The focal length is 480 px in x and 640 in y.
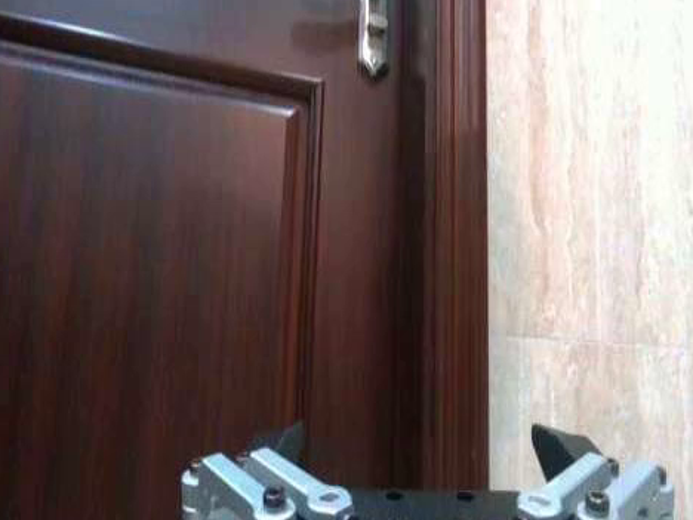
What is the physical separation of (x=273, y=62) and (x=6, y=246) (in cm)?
34.8

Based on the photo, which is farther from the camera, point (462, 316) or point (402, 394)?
point (402, 394)

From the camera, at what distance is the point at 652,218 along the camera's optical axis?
0.65 meters

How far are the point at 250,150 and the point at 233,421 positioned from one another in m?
0.26

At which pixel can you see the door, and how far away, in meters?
[136, 243], 0.595 meters

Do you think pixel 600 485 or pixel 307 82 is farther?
pixel 307 82

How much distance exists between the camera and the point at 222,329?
0.60 meters

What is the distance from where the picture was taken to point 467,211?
1.864 ft

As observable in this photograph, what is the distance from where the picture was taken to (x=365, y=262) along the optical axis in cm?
64.9

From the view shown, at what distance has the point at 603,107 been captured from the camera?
65.4 cm

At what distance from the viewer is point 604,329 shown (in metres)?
0.60

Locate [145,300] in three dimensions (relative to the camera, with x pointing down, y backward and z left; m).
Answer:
(0.035, -0.588, 0.232)

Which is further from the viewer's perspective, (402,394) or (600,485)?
(402,394)

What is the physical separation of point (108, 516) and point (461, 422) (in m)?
0.40

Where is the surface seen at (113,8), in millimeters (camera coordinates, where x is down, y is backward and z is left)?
(-233, -630, 285)

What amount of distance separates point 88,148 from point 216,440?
0.982 feet

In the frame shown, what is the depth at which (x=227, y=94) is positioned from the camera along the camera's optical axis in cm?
64.6

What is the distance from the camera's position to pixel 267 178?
63.8 cm
